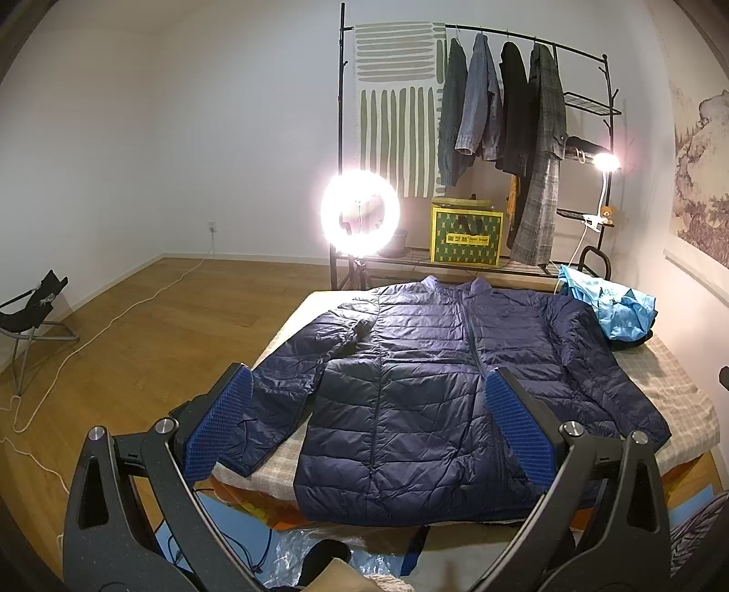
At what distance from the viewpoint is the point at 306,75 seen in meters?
1.47

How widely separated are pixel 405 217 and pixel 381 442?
117.1cm

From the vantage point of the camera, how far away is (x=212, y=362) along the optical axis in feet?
3.59

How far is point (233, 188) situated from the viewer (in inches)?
75.67

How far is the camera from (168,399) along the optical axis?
868 millimetres

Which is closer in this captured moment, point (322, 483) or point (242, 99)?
point (322, 483)

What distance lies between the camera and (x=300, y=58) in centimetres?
141.8

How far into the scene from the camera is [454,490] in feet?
0.94

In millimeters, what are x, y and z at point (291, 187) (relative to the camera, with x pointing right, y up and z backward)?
(-516, 704, -1828)

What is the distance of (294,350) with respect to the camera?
617 millimetres

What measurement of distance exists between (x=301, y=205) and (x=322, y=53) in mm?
1131

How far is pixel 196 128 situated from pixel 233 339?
72.74 inches

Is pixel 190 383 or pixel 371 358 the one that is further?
pixel 190 383

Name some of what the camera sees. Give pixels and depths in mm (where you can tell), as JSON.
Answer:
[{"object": "ring light", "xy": [360, 214]}, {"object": "clothes rack", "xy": [584, 104]}, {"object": "navy quilted puffer jacket", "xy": [424, 374], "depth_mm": 495}, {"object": "low bed", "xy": [684, 387]}, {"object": "yellow box", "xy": [465, 237], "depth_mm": 1202}]

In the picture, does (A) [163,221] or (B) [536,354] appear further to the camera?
(A) [163,221]

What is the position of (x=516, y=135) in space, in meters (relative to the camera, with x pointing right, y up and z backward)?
(0.567, 0.576, -0.828)

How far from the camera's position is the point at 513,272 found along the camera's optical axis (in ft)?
4.00

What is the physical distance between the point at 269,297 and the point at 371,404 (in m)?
1.34
